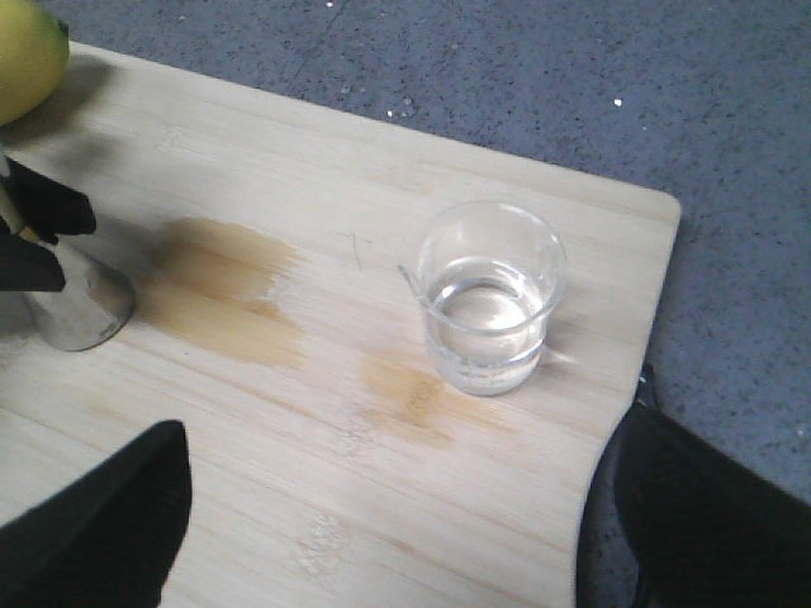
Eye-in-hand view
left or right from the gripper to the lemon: left
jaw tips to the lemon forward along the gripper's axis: 22 centimeters
